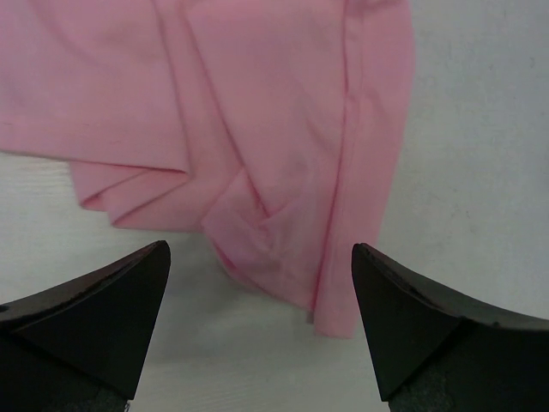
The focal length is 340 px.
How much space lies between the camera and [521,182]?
24.8cm

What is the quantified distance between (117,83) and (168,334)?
0.470 feet

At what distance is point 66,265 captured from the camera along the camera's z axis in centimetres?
18.1

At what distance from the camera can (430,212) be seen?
23.1cm

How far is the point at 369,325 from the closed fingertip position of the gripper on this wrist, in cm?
5.4

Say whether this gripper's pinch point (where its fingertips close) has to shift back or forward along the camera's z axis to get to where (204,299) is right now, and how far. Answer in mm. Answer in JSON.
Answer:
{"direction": "forward", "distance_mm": 49}

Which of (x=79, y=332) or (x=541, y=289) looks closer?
(x=79, y=332)

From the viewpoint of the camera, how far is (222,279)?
7.89 inches

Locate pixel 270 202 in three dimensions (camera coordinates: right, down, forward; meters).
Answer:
(-0.001, -0.005, 0.204)

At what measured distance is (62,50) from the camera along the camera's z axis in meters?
0.17

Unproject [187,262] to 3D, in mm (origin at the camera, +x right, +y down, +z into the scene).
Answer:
(-49, 30, 195)

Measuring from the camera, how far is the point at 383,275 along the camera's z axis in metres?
0.11

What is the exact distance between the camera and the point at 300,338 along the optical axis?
0.21m

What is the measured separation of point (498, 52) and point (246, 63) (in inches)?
7.21

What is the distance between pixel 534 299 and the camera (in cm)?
25.6

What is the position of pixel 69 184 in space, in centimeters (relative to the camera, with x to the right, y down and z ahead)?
(-10.9, -1.3, 17.9)

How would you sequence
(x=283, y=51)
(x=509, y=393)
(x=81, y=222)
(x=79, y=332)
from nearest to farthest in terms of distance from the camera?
(x=509, y=393)
(x=79, y=332)
(x=81, y=222)
(x=283, y=51)

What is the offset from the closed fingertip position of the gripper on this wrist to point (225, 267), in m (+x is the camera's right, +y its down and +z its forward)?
(-0.023, 0.017, 0.051)

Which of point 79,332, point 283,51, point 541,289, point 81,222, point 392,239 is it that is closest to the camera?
point 79,332

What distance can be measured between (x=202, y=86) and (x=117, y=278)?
0.13 metres

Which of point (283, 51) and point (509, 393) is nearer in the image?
point (509, 393)

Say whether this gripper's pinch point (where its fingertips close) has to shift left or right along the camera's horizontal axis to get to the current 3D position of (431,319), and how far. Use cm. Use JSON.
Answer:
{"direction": "right", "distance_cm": 4.1}

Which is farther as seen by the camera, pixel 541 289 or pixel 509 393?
pixel 541 289

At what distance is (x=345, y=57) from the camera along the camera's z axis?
0.21 metres

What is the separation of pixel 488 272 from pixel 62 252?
0.919 ft

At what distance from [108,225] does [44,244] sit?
1.32 inches

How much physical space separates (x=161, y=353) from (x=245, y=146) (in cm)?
13.0
